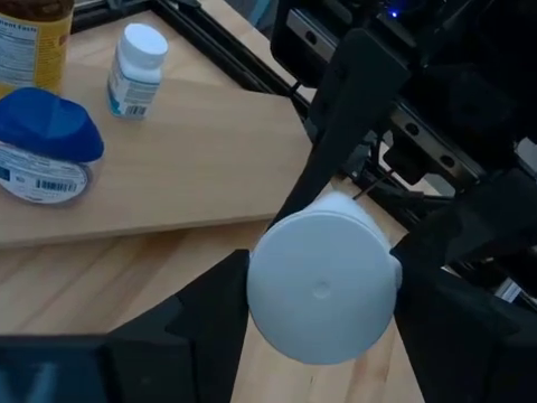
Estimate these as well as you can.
From the end effector's own viewpoint, up or down to point at the blue-capped bottle at (x=40, y=144)?
Answer:
Up
What is the projected distance from the fingertips to the small white bottle at (x=142, y=46) along the approach direction?
Answer:
24.9 centimeters
Teleop check — nudging the hand 10 centimeters forward, would it still be short of the blue-capped bottle at (x=40, y=144)?
Answer:
Yes
Sideways adjustment for the small white bottle at (x=142, y=46)?
Answer:
13.9 centimeters left
Do we move right or left to line up with the blue-capped bottle at (x=40, y=144)?
Answer:
Left
